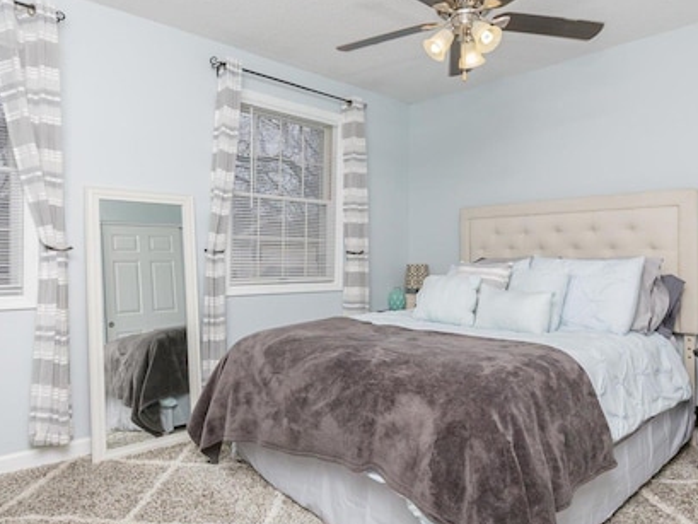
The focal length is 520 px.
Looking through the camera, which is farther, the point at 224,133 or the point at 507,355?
the point at 224,133

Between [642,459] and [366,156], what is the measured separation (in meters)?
2.98

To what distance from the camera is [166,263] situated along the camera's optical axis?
3.37 meters

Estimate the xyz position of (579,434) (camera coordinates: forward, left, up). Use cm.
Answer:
(195, -85, -63)

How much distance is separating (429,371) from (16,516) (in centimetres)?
195

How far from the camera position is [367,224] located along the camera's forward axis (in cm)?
450

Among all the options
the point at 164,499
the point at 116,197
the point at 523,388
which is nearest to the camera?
the point at 523,388

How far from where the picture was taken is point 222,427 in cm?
267

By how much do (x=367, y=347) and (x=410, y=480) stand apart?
69 cm

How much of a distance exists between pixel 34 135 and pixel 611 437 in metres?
3.15

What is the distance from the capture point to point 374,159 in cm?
472

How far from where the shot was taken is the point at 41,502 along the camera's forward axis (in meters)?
2.46

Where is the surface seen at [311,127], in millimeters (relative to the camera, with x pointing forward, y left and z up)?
(4360, 318, 1138)

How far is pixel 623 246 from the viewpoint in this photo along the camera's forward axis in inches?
136

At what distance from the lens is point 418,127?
16.2ft

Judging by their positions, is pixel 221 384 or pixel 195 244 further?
pixel 195 244

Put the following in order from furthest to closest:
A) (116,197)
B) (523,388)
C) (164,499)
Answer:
1. (116,197)
2. (164,499)
3. (523,388)

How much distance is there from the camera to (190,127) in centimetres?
350

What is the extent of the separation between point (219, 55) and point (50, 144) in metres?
1.35

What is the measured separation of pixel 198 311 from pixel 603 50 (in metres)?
3.34

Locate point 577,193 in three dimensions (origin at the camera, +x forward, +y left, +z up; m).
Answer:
(3.81, -1.66, 0.50)

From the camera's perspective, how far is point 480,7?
2152 millimetres

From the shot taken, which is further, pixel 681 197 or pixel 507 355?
pixel 681 197
